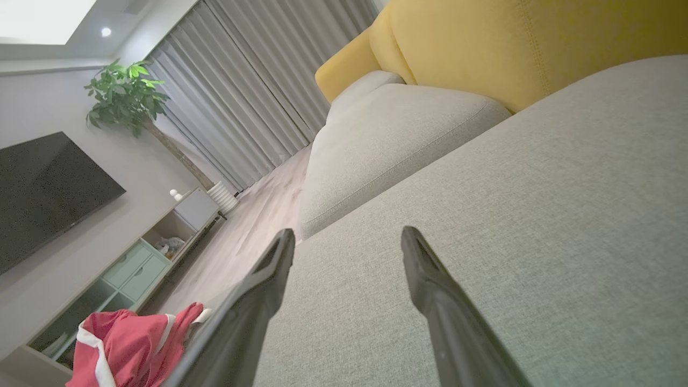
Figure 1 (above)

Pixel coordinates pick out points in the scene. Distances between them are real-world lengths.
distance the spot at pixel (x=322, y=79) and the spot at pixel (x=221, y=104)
5.4 ft
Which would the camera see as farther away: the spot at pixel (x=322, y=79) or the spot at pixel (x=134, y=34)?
the spot at pixel (x=134, y=34)
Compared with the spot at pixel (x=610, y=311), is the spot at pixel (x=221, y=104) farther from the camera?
yes
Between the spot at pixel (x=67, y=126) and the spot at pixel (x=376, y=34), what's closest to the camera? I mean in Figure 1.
the spot at pixel (x=376, y=34)
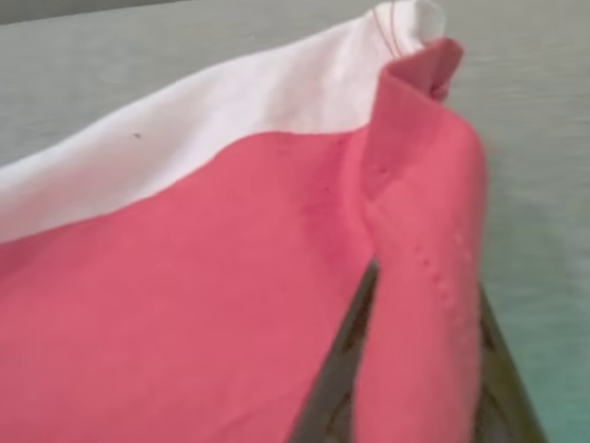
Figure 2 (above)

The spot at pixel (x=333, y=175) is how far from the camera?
0.5 ft
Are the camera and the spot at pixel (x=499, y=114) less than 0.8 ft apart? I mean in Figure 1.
no
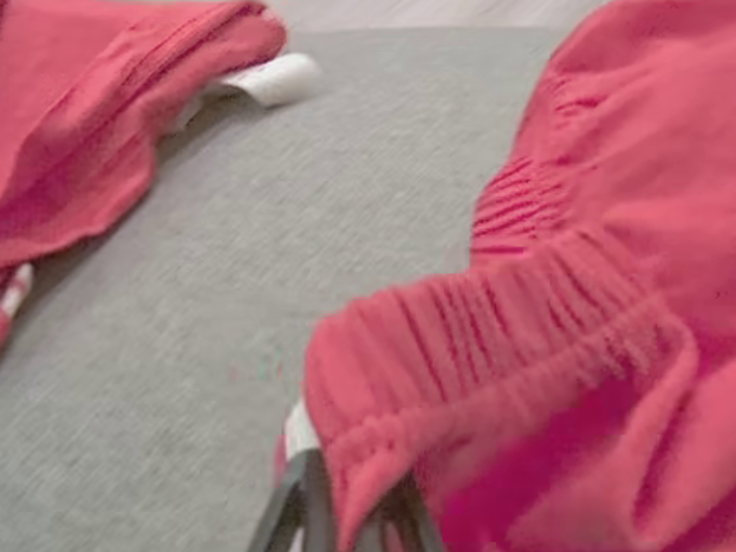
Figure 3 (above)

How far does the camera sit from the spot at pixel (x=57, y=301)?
0.8 ft
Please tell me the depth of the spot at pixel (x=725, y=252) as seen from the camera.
0.4 ft
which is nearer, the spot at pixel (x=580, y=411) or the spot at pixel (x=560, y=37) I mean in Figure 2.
the spot at pixel (x=580, y=411)
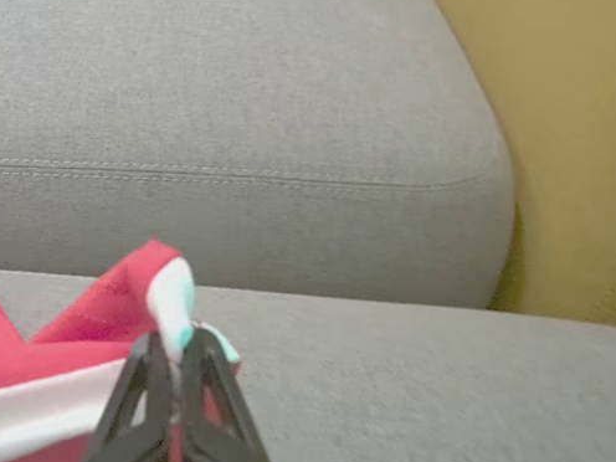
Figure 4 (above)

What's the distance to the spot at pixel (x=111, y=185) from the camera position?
1.3 ft
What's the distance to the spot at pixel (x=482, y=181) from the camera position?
1.5 ft
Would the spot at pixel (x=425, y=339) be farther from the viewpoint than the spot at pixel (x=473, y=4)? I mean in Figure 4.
no
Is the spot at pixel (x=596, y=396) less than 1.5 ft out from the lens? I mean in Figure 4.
yes
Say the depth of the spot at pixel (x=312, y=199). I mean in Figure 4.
1.4 ft
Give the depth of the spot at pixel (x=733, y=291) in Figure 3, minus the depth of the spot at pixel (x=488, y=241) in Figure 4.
-1.1 ft
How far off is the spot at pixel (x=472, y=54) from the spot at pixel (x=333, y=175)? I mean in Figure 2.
0.2 ft
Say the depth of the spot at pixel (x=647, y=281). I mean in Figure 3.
0.4 ft
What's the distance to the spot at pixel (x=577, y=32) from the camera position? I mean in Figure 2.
0.6 ft
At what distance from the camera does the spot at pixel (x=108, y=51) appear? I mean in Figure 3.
0.9 ft
